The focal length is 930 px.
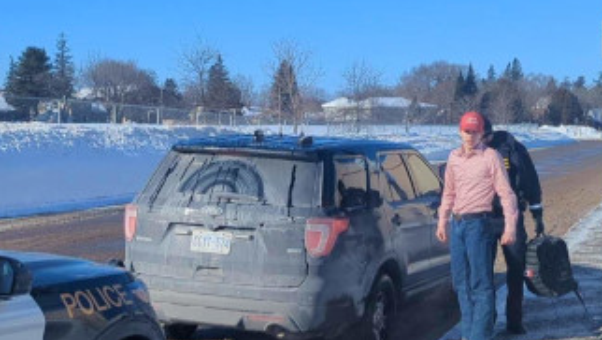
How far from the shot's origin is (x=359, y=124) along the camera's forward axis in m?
49.5

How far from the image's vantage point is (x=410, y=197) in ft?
25.8

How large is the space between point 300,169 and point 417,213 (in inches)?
62.7

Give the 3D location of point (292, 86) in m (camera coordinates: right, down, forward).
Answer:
(-0.34, -3.43, 38.46)

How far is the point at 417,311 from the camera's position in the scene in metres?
8.99

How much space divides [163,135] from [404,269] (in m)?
23.6

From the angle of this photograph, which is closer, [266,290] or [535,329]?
[266,290]

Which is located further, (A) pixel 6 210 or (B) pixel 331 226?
(A) pixel 6 210

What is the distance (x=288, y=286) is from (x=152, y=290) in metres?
1.06

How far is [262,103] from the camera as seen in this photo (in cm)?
5159

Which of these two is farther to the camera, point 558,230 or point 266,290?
point 558,230

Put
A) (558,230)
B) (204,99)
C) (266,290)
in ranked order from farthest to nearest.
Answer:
(204,99) > (558,230) > (266,290)

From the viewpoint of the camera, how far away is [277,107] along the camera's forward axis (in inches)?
1607

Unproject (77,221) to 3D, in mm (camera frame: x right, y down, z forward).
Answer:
(-3843, 886, 16112)

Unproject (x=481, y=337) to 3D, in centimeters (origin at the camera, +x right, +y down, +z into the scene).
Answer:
(134, 124, 688)

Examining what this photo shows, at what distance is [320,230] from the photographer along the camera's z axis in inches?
249

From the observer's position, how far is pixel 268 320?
20.8 feet

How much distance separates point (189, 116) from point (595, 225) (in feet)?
88.6

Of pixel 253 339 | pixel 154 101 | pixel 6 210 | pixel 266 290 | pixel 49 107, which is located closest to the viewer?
pixel 266 290

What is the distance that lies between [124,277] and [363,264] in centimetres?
241

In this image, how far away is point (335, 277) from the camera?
638 cm

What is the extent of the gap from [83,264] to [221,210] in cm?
191

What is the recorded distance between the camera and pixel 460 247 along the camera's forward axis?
22.7ft
